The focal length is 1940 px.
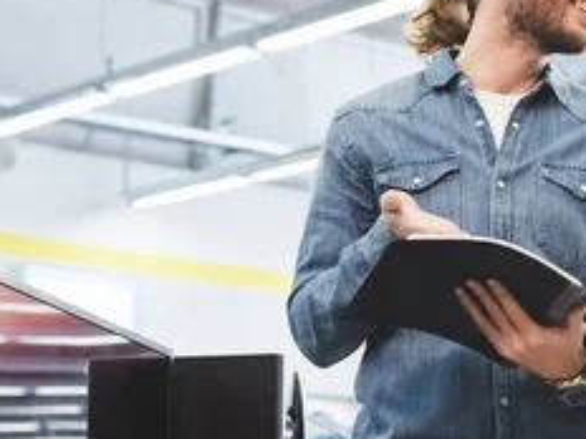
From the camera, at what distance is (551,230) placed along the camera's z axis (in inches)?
80.2

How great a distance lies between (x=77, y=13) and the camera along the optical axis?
12.2 m

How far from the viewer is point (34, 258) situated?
40.0 feet

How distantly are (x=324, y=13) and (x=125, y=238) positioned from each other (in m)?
4.34

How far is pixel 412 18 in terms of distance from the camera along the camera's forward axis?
7.89ft

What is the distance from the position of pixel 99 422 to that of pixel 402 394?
2.05 feet

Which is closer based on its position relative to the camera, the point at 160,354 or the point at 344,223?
the point at 344,223

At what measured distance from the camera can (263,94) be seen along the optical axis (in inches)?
515

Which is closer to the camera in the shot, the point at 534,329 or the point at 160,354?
the point at 534,329

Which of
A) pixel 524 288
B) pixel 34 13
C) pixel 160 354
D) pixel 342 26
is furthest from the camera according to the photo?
pixel 34 13

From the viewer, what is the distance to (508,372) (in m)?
1.99

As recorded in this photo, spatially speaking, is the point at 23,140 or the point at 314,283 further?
the point at 23,140

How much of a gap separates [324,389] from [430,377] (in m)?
11.3

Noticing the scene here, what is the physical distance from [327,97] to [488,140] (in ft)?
36.9

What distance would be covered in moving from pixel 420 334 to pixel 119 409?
669mm

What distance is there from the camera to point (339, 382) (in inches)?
528

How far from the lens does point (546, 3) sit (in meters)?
2.11

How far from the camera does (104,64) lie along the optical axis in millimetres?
12221

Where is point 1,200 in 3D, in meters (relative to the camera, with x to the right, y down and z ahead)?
(-1.81, -0.11, 12.18)

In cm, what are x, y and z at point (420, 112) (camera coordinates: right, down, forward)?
(14, -12, 210)

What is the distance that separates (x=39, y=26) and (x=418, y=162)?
10208 millimetres

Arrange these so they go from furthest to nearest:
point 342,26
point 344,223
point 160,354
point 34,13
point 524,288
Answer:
point 34,13 > point 342,26 > point 160,354 > point 344,223 > point 524,288

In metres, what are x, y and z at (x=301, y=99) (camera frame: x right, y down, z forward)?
(0.06, -0.81, 13.22)
